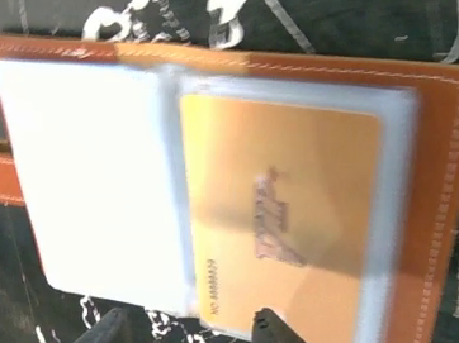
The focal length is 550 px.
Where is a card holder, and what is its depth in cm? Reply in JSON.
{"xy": [245, 179], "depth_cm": 15.9}
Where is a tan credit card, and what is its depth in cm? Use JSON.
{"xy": [283, 160], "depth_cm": 15.0}
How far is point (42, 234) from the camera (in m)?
0.22
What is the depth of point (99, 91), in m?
0.17
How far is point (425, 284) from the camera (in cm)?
15.7
